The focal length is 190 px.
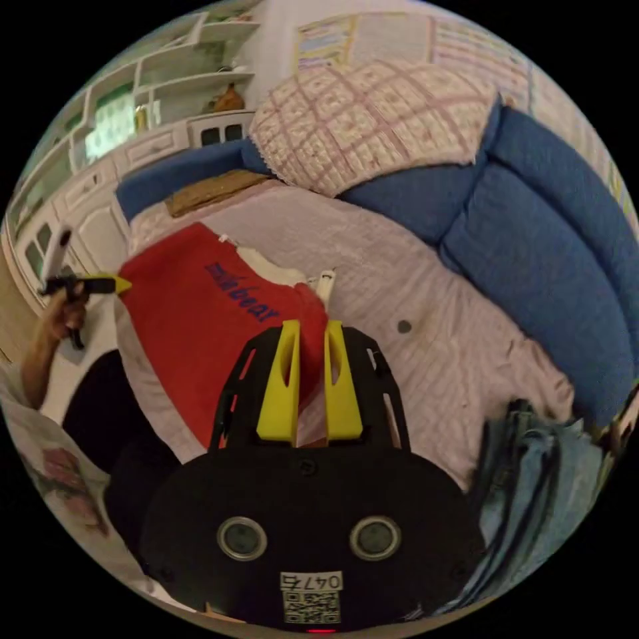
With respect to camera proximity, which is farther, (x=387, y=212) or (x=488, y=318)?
(x=387, y=212)

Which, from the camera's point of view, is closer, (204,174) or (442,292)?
(442,292)

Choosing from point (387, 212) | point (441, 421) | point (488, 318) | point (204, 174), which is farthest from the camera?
point (204, 174)

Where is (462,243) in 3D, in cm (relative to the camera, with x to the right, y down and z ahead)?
(64.5, -38.0, 67.5)

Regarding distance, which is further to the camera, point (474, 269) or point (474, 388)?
point (474, 269)

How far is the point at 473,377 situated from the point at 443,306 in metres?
0.286

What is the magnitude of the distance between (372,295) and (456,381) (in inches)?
15.71

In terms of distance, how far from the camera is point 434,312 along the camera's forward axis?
0.619m

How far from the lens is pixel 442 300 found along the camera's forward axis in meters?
0.656

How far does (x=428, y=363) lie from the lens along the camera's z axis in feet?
1.685

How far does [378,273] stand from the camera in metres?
0.702

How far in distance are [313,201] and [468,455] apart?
53.36 inches

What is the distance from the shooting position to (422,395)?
0.462 meters

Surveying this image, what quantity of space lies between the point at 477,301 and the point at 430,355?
17.18 inches

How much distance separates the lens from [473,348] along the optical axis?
549mm

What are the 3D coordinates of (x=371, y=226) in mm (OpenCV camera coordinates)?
(248, -506, 859)

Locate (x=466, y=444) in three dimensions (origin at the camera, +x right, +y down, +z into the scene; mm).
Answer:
(414, 337, 382)

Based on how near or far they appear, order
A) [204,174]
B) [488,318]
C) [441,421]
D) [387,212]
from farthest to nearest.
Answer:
1. [204,174]
2. [387,212]
3. [488,318]
4. [441,421]

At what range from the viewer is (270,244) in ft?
2.493

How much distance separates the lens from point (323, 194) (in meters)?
1.042

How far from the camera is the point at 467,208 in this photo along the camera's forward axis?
613mm

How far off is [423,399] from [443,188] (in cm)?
90.8

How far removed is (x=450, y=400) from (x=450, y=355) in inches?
5.87
